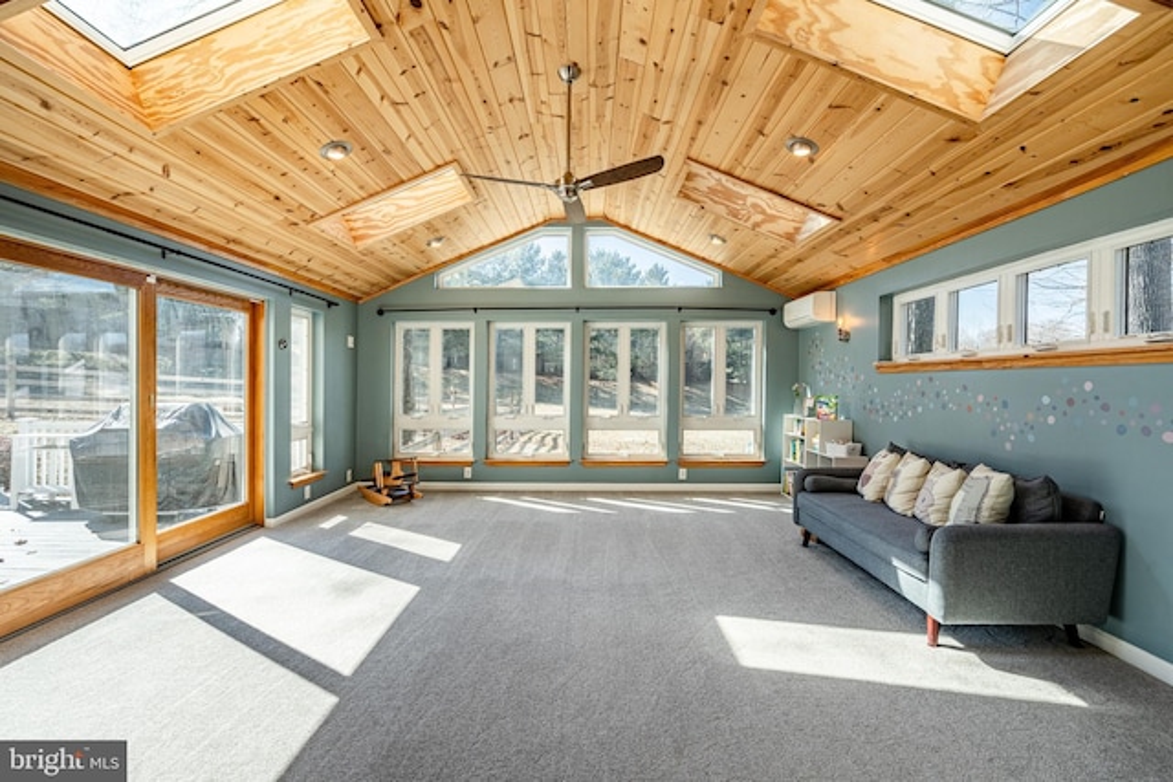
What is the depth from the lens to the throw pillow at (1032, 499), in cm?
280.7
